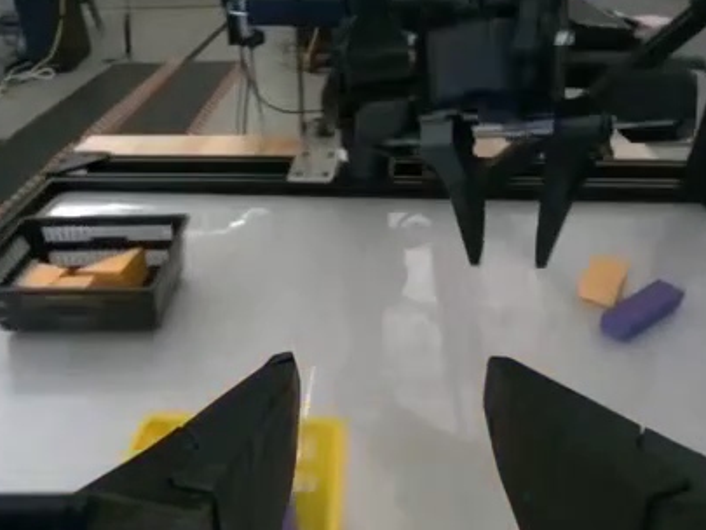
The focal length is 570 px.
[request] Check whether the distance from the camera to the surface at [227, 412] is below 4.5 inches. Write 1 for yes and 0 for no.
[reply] 1
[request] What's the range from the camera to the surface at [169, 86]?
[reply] Looks like 158.1 inches.
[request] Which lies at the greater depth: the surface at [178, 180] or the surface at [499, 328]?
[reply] The farther one is the surface at [178, 180].
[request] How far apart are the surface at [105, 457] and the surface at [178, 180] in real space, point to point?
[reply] approx 16.2 inches
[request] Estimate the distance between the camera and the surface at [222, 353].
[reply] Roughly 18.2 inches.
